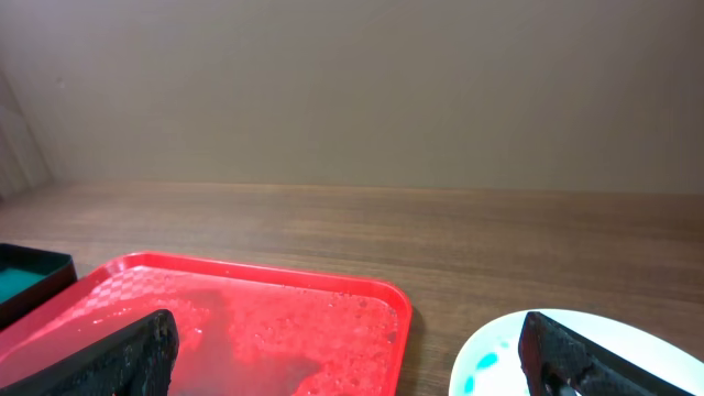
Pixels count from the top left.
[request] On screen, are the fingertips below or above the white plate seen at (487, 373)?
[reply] above
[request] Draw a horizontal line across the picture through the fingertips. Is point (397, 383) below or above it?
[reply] below
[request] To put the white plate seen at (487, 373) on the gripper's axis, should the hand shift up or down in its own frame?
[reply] down
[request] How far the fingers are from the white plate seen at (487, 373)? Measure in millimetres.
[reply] 231 mm
